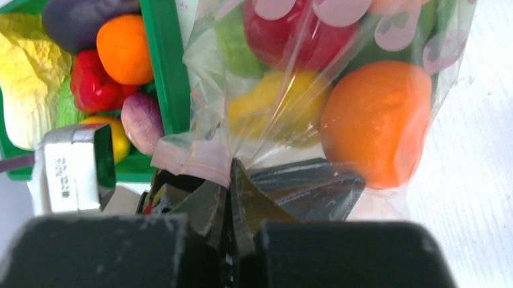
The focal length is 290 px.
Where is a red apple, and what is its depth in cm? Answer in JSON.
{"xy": [287, 34], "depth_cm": 18.2}
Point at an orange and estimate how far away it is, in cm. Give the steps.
Pixel: (376, 115)
Edge pixels: (361, 174), (391, 61)
Apparent size = sqrt((391 - 361)^2 + (174 - 61)^2) = 117 px
Actual size ≈ 7.5 cm
Distance = focal length * actual size / apparent size = 290 * 7.5 / 117 = 18.6 cm
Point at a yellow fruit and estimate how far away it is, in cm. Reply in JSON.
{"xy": [122, 144], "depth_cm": 36.2}
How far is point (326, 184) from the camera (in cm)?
17.6
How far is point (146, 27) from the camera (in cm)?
27.7
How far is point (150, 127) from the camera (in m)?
0.299
